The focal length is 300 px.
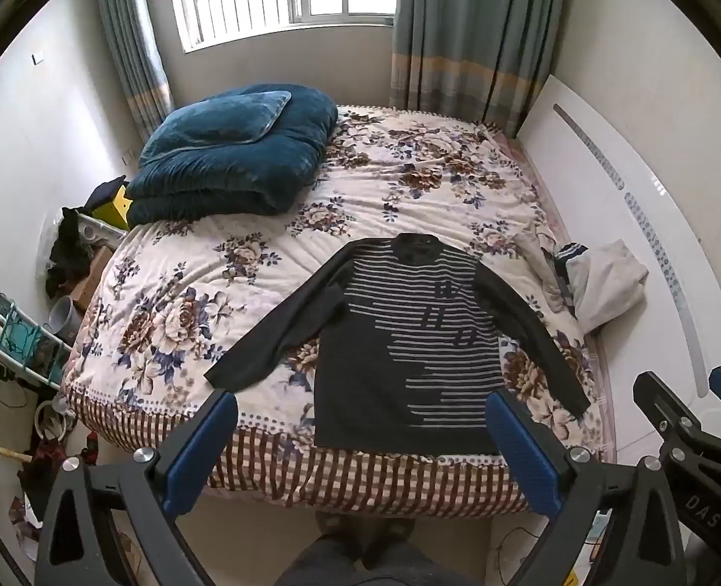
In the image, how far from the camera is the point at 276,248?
0.878 meters

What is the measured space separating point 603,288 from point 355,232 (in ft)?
2.571

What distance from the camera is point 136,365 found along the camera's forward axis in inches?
25.84

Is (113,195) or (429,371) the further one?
(113,195)

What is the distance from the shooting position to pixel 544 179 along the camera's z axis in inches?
44.60

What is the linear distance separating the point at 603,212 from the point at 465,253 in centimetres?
56.5

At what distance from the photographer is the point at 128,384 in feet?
2.049

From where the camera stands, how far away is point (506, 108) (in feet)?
4.325

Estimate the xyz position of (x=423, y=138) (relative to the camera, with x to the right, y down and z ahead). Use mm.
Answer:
(282, -690, 1197)

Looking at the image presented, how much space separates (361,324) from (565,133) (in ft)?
4.001

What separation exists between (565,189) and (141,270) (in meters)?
1.641

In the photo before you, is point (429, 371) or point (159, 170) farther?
point (159, 170)

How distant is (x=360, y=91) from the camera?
145.7 centimetres

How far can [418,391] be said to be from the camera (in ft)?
2.171

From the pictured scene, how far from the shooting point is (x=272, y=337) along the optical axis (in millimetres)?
707

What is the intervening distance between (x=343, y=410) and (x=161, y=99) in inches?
81.08

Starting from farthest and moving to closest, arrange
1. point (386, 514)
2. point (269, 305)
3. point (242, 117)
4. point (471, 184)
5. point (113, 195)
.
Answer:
point (113, 195), point (471, 184), point (242, 117), point (269, 305), point (386, 514)

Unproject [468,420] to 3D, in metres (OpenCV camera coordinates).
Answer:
(0.251, 0.292, 0.620)

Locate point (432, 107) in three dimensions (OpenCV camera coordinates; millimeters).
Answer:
(407, -1056, 1442)

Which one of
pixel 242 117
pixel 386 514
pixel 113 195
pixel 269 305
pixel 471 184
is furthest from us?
pixel 113 195

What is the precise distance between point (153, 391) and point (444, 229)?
0.980 meters

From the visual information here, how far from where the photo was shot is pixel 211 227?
3.025ft

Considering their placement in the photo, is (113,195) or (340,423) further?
(113,195)
